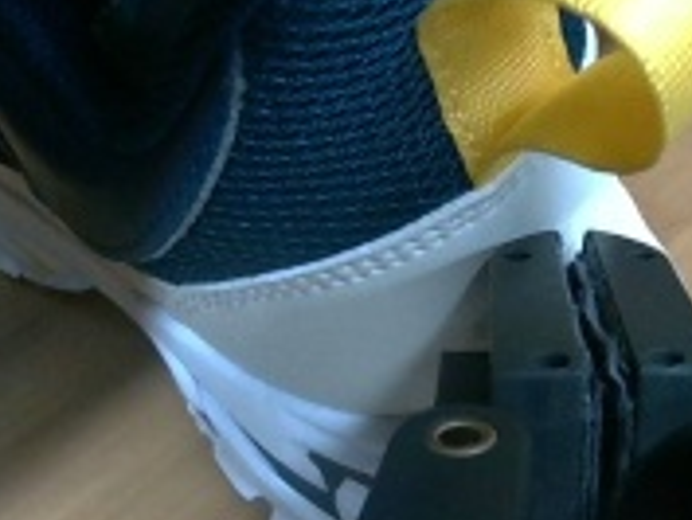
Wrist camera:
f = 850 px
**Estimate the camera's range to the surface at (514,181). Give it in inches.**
Roughly 4.8 inches from the viewpoint.

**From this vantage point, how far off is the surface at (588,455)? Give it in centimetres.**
Its depth is about 8.6 centimetres.

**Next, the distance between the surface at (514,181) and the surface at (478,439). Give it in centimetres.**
roughly 5.2 centimetres

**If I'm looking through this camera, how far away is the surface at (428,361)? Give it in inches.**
I'd estimate 5.5 inches.

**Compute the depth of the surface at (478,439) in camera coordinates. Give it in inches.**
Around 3.1 inches.

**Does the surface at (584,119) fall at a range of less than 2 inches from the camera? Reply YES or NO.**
NO

